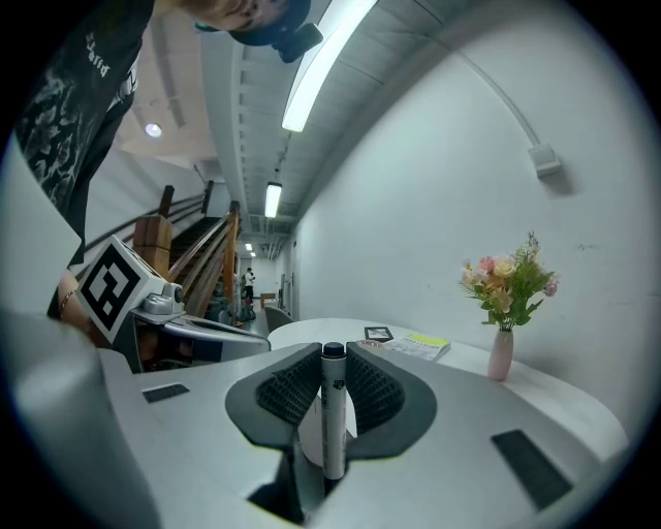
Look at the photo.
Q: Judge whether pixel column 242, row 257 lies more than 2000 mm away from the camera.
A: yep
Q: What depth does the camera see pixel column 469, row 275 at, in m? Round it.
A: 0.28 m
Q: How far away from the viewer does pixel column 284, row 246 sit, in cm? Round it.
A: 430 cm
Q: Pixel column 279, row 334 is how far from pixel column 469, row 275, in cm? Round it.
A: 74 cm
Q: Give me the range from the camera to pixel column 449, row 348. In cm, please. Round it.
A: 44 cm
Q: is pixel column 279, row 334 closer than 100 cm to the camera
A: yep
